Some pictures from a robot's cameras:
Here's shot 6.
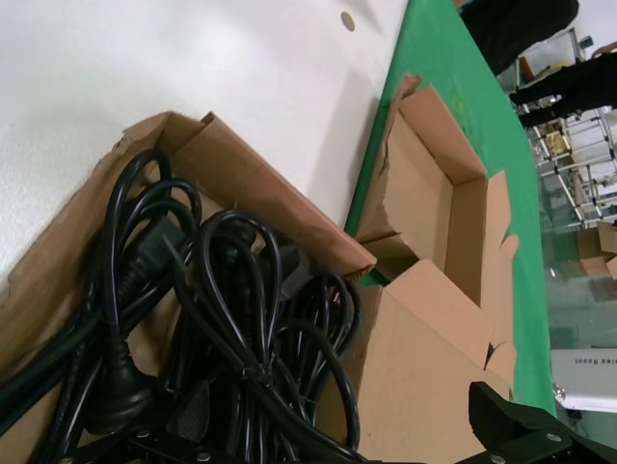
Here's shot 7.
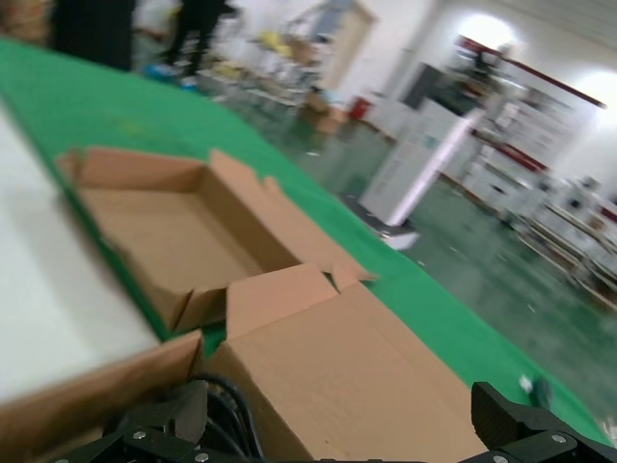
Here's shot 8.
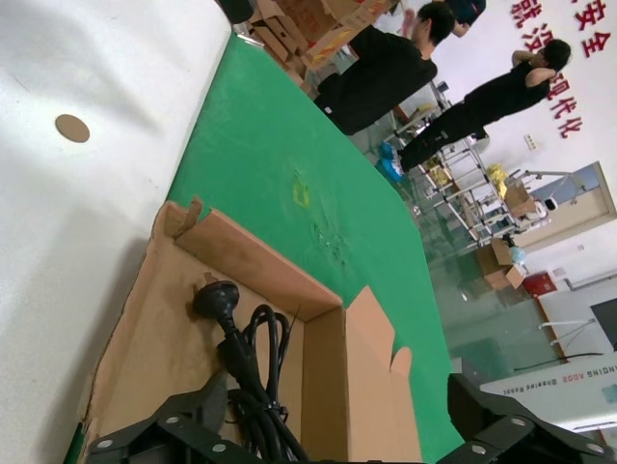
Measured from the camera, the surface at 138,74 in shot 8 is 39 centimetres away.
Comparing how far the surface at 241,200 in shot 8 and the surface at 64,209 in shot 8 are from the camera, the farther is the surface at 241,200 in shot 8.
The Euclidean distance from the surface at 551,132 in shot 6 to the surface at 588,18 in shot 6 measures 127 centimetres.
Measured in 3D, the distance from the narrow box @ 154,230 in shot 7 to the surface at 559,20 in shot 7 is 697 centimetres.
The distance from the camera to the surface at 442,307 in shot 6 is 36 centimetres.
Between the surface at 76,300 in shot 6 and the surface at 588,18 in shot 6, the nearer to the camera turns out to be the surface at 76,300 in shot 6.
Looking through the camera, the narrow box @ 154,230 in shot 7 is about 46 centimetres away.
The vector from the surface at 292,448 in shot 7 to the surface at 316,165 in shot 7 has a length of 373 centimetres.
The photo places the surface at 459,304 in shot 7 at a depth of 75 centimetres.
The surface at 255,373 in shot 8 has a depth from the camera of 28 centimetres.
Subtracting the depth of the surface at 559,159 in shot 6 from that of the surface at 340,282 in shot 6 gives -413 centimetres.
